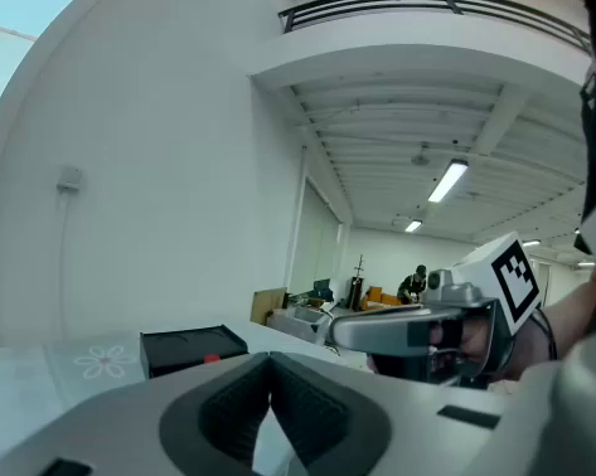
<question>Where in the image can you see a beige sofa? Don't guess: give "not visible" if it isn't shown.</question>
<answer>not visible</answer>
